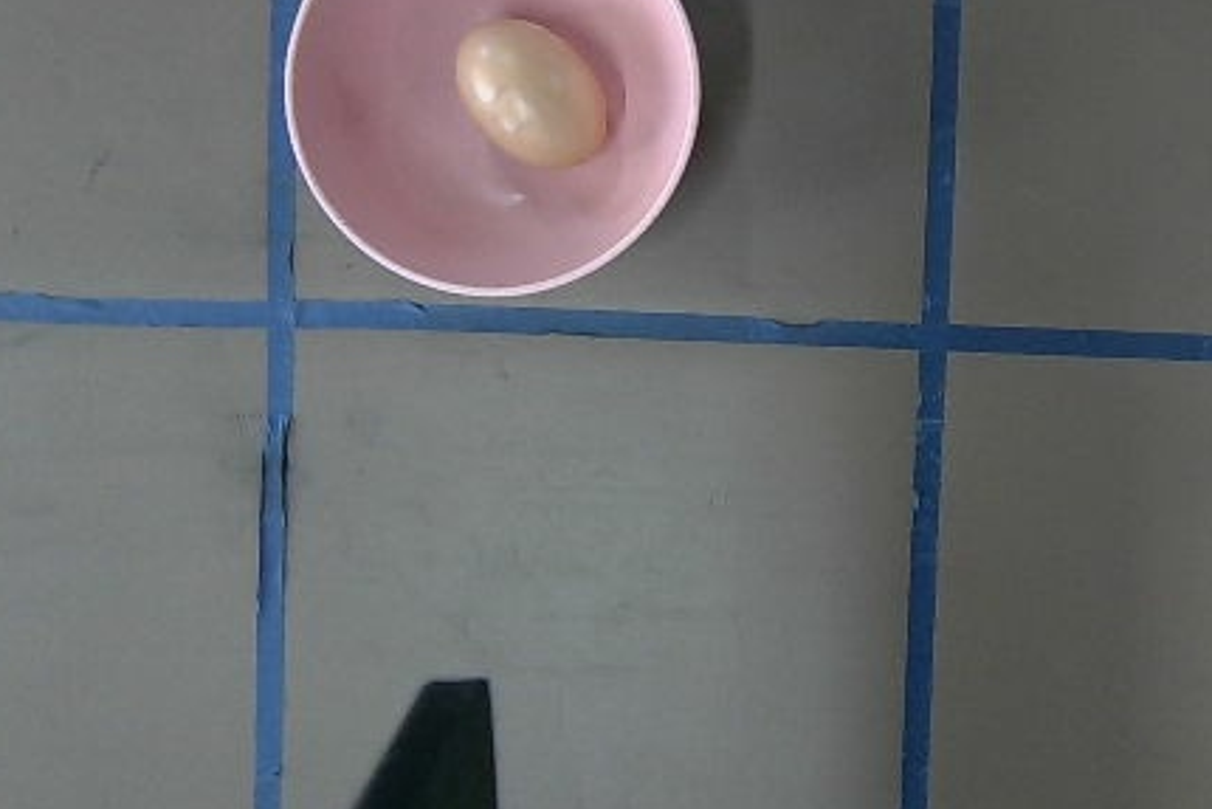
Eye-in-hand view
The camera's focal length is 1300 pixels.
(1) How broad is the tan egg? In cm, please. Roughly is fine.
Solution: 6 centimetres.
